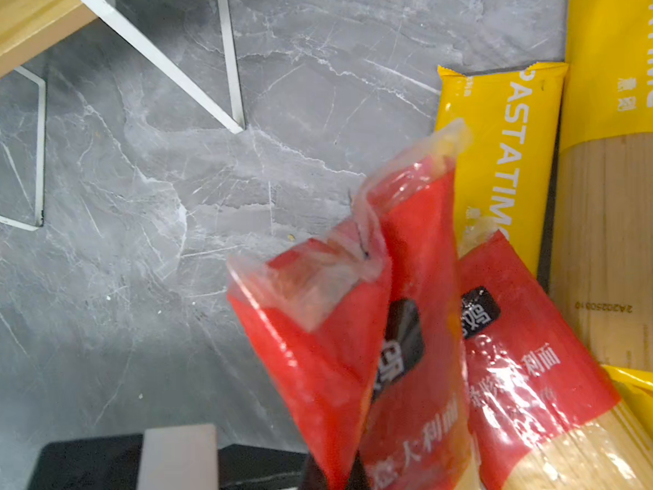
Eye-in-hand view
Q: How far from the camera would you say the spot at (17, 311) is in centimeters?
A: around 43.1 cm
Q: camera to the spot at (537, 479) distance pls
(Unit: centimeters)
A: around 20.0 cm
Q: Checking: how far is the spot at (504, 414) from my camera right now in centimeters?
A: around 20.7 cm
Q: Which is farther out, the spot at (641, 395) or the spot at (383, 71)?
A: the spot at (383, 71)
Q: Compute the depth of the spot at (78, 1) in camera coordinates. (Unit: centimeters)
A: around 23.5 cm
